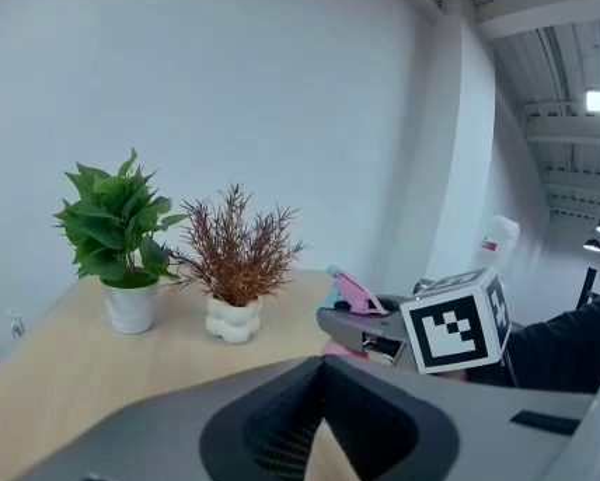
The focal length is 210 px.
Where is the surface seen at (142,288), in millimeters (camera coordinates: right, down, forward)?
(-284, 81, 335)

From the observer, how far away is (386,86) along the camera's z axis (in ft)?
3.365

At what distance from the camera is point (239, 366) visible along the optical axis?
0.336 metres

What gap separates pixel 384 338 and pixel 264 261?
0.277 m

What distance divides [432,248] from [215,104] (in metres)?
1.274

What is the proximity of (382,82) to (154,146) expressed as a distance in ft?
3.899

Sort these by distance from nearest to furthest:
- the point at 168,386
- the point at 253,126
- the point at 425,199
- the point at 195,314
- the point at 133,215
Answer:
the point at 168,386 → the point at 133,215 → the point at 195,314 → the point at 253,126 → the point at 425,199

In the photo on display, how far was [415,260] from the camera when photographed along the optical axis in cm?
115.3

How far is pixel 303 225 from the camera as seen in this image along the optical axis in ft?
3.223

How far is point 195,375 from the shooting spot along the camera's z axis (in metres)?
0.295

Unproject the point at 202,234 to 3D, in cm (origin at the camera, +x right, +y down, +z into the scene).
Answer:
(-17.5, -1.1, 37.0)

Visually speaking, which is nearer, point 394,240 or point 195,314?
point 195,314

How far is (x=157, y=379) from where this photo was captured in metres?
0.265

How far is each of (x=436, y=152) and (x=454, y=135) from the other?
0.156 meters

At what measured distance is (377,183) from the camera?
1.124m

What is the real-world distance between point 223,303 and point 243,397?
34.5cm

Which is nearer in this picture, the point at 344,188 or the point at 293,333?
the point at 293,333

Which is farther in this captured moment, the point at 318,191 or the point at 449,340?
the point at 318,191

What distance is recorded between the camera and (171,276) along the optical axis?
1.222ft

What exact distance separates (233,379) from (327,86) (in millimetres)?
1144

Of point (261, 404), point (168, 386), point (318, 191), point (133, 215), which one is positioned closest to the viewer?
point (261, 404)

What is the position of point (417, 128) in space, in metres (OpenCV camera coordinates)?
(0.759, -0.764, 1.193)

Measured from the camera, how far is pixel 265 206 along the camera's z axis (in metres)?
0.896
